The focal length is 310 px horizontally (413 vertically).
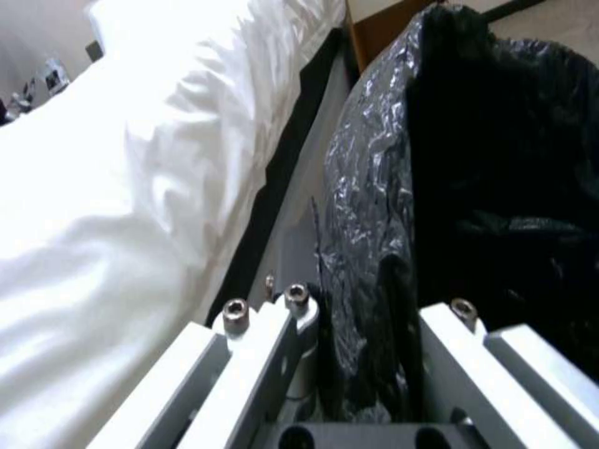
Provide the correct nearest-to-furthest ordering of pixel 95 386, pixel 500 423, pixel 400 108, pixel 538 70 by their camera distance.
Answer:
1. pixel 500 423
2. pixel 400 108
3. pixel 538 70
4. pixel 95 386

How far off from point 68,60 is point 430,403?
2.87m

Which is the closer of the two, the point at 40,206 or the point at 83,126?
the point at 40,206

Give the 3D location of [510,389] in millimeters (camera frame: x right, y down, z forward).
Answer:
(48, 29, 68)

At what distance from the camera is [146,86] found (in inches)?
15.73

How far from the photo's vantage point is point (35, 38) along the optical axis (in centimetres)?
213.3

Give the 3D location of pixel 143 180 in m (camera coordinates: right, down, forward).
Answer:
(-0.176, -0.035, 0.344)

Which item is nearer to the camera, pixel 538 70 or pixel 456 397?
pixel 456 397

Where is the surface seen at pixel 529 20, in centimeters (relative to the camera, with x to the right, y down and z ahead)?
(103.2, -67.6, 134.2)

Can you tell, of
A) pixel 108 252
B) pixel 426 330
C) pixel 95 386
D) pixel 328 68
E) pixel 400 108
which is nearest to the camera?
pixel 426 330

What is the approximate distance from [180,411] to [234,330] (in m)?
0.03

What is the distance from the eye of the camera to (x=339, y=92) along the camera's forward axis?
125.2 cm

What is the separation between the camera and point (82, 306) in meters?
0.26

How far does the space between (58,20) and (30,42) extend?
334mm

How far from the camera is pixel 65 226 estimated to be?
10.73 inches

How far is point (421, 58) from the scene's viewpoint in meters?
0.12

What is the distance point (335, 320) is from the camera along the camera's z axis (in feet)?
0.35

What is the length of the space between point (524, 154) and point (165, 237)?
1.103 feet

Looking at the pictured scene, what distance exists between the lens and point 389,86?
120 millimetres

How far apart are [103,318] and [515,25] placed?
1748 mm

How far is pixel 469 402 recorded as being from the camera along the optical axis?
7.4 centimetres

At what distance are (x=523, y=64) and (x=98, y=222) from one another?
0.34 meters

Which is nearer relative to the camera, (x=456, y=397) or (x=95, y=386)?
(x=456, y=397)
